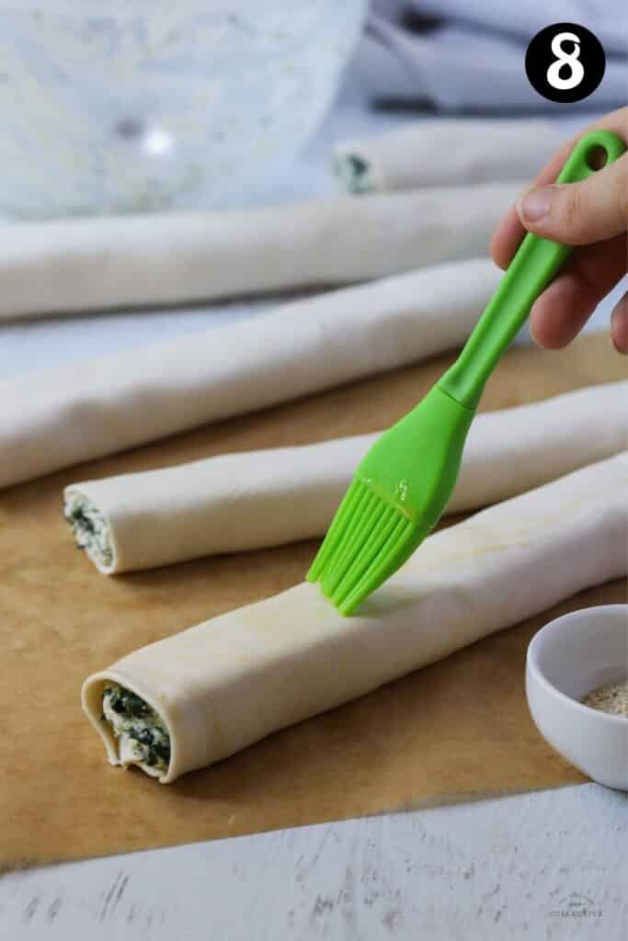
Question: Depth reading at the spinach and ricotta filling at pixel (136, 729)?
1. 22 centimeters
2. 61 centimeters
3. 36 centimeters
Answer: 2. 61 centimeters

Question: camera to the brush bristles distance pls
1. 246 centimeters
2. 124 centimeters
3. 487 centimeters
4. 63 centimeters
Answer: 4. 63 centimeters

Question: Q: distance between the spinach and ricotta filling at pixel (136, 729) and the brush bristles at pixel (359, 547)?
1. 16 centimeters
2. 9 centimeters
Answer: 2. 9 centimeters

